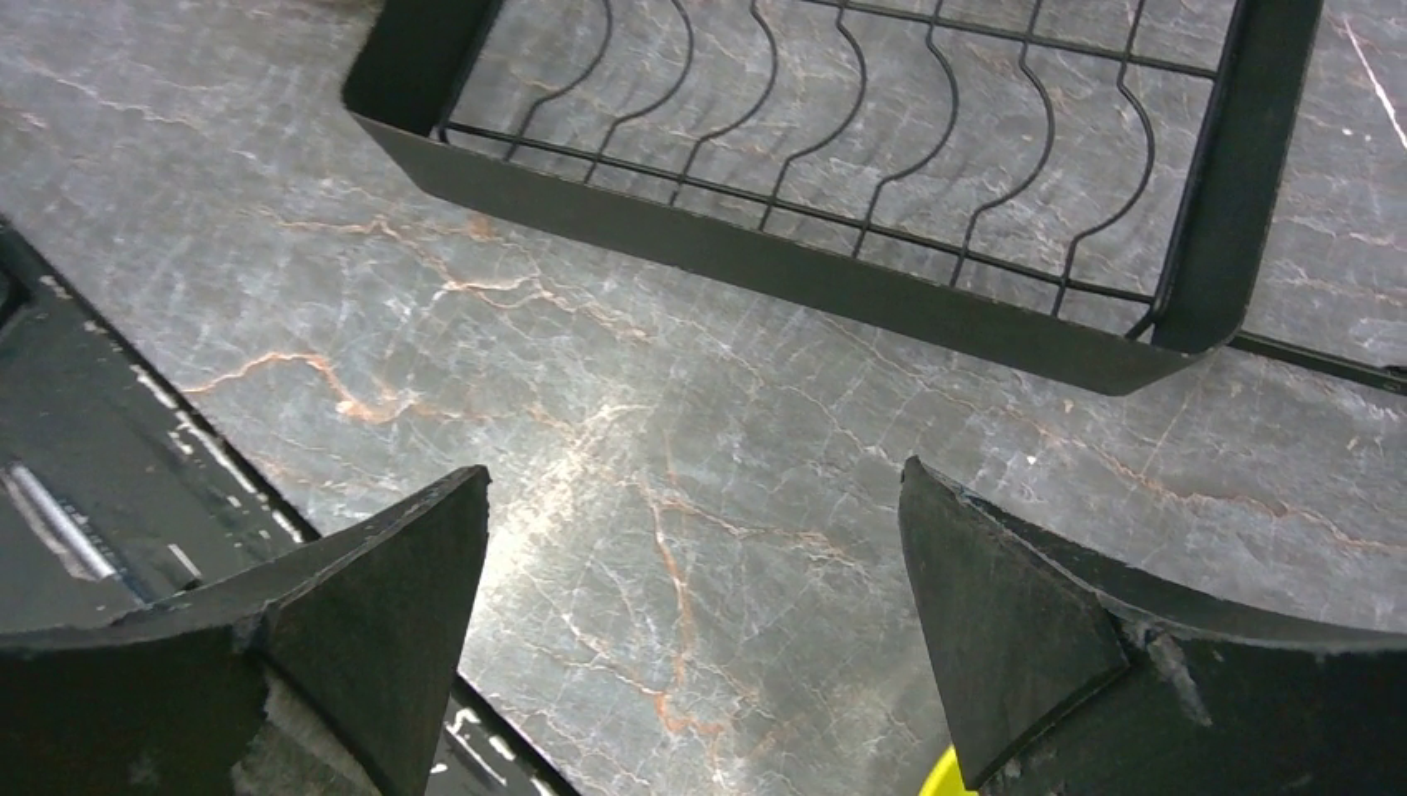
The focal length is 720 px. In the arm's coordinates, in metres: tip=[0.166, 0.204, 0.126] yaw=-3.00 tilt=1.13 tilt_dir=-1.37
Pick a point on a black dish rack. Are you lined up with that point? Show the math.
Black dish rack: at (613, 125)
Going straight down, the gripper lands at: (736, 522)
Gap right in the picture ≈ -0.050 m
Gap up in the picture ≈ 0.168 m
Picture right, in the arm's axes = (cos(yaw), sin(yaw)) = (cos(-3.00), sin(-3.00)) = (-0.990, -0.141)
Picture up, in the arm's axes = (-sin(yaw), cos(yaw)) = (0.141, -0.990)
Move = gap right × picture right + gap up × picture up = -0.050 × (-0.990, -0.141) + 0.168 × (0.141, -0.990) = (0.073, -0.159) m
New position = tip + move = (0.166, 0.204) + (0.073, -0.159) = (0.239, 0.045) m
Distance to move = √(0.073² + (-0.159)²) = 0.175 m
Lined up (within 0.02 m)? 0.175 ≥ 0.02, so no
